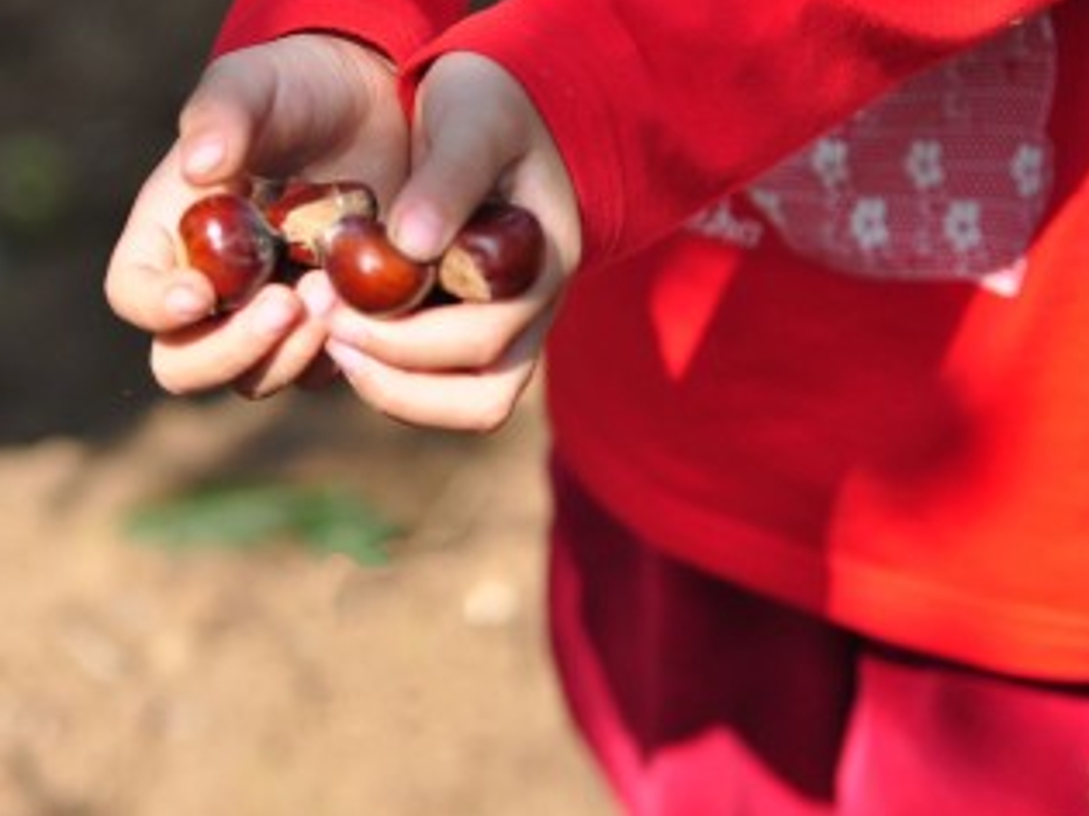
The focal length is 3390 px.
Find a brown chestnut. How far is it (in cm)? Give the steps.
Location: (229, 247)
Opposite edges: (209, 195), (250, 295)
Size in pixels = √((250 − 209)² + (295 − 195)²) = 108 px
Real size ≈ 2.8 cm
Depth = focal length × real size / size in pixels = 3390 × 2.8 / 108 = 87.9 cm
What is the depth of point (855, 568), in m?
1.08
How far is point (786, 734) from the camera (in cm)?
117.5
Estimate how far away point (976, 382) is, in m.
1.04
